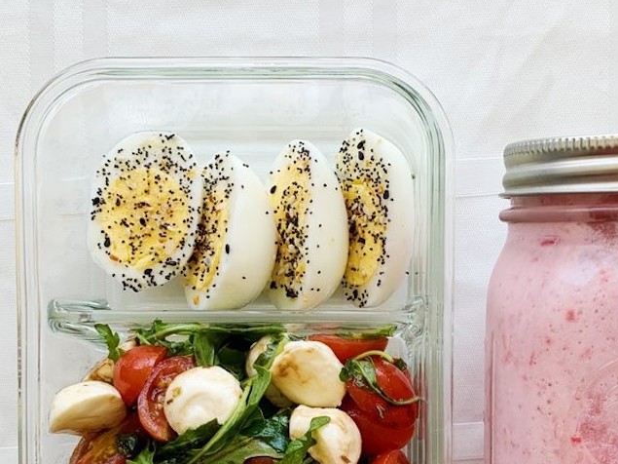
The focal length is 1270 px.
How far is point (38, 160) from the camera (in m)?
0.418
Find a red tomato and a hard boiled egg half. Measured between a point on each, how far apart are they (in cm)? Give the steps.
Red tomato: at (158, 396), depth ≈ 39.7 cm
Hard boiled egg half: at (375, 216), depth ≈ 40.5 cm
Gap in the image plane ≈ 8.8 cm
Depth gap = 40.5 - 39.7 = 0.8 cm
Straight-line distance = sqrt(gap in the image plane^2 + depth gap^2) = sqrt(8.8^2 + 0.8^2) = 8.8 cm
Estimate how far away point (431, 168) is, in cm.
41.1
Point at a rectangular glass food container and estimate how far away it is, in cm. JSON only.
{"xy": [93, 297], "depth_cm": 42.7}
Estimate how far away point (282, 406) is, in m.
0.406
